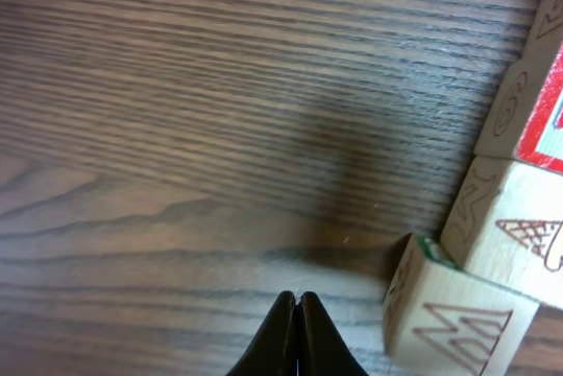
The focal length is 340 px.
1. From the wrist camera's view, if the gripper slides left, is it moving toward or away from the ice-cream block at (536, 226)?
Away from
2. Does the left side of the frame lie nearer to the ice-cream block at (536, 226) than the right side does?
No
